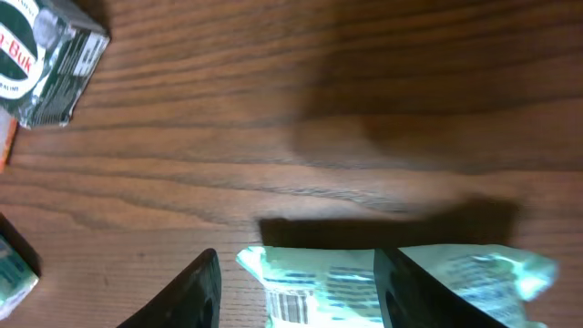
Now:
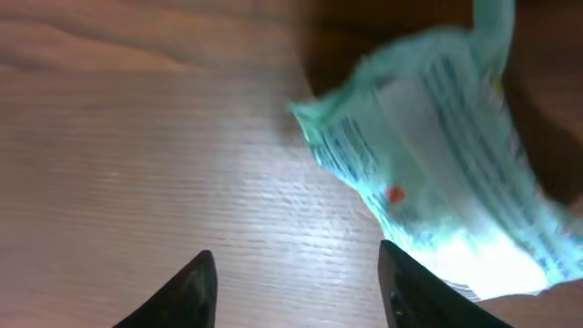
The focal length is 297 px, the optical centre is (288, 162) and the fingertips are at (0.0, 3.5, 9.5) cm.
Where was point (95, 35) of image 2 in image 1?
[147, 204]
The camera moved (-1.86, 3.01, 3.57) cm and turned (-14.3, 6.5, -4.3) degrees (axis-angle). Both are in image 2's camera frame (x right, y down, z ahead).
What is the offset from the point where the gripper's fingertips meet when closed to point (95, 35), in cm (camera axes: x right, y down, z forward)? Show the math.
Match in image 1: (147, 204)
Lens distortion: small
Without the rotation = (147, 204) rotated by (14.3, -6.5, 4.3) degrees = (103, 117)
Parallax in y = 117 − 35 = 82 px
Pixels from centre = 117 − 162 = -45 px
Depth = (focal length × move down − pixels from centre × move ahead) ÷ parallax = (297 × 3.01 − (-45) × 3.57) ÷ 82 = (893.97 − (-160.65)) ÷ 82 = 1054.62 ÷ 82 = 12.9 cm
Right of the camera = (x − centre x) × depth ÷ focal length = (95 − 288) × 12.9 ÷ 297 = -8.4 cm
Down from the camera = (y − centre y) × depth ÷ focal length = (35 − 162) × 12.9 ÷ 297 = -5.5 cm
From the fingertips = (right, down, depth) − fingertips = (-8.4, -5.5, 12.9) − (0.0, 3.5, 9.5) = (-8.4, -9.0, 3.4) cm
Between the fingers? no
